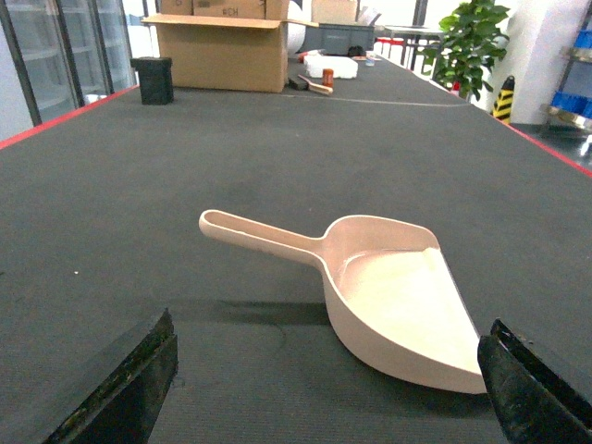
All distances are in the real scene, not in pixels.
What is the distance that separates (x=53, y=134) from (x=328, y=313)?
897mm

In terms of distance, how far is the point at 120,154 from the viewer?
0.802 meters

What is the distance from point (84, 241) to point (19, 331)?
162 millimetres

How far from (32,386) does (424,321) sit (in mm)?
350

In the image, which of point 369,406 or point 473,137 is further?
point 473,137

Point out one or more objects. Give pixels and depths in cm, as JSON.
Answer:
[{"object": "tray", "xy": [398, 296], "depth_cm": 40.6}]

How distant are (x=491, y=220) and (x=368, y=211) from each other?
193mm

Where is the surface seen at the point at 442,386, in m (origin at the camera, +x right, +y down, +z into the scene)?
(0.109, 0.125, 0.294)

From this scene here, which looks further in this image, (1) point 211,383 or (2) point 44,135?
(2) point 44,135

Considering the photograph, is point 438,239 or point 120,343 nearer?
point 120,343

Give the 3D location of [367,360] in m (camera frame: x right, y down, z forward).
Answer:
(0.053, 0.113, 0.320)

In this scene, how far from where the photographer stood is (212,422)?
0.278m

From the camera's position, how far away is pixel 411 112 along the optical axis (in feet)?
4.076

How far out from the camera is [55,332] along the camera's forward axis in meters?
0.345

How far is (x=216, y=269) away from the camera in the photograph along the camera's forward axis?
1.459 ft

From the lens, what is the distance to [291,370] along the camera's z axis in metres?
0.322

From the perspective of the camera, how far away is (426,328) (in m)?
0.364

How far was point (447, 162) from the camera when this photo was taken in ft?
2.704
